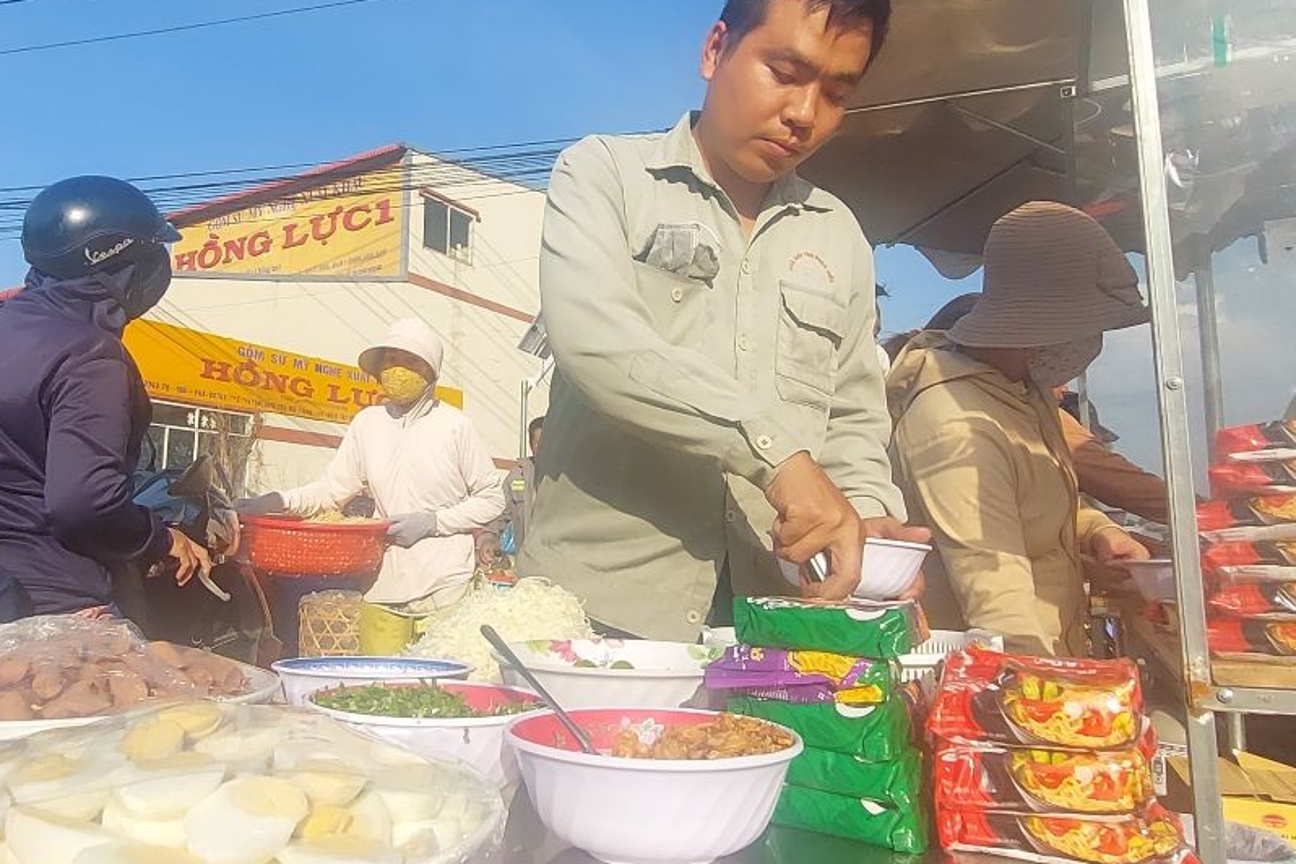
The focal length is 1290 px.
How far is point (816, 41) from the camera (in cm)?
147.8
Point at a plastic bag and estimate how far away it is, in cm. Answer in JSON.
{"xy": [30, 674], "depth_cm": 104.5}
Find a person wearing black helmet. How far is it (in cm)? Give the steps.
Pixel: (54, 406)
Opposite edges: (34, 611), (98, 177)
Size in pixels = sqrt((98 - 34)**2 + (611 - 177)**2) = 439 px
Real size ~ 66.8 cm
Depth = focal length * real size / size in pixels = 1290 * 66.8 / 439 = 196.3 cm
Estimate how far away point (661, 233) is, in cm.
159.5
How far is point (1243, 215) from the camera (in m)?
1.586
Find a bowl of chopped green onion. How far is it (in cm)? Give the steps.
Pixel: (437, 718)
Opposite edges: (311, 699), (541, 708)
Size in pixels = sqrt((541 - 311)**2 + (708 - 699)**2) = 230 px
Real size ~ 17.9 cm
Depth = focal length * real size / size in pixels = 1290 * 17.9 / 230 = 100.4 cm
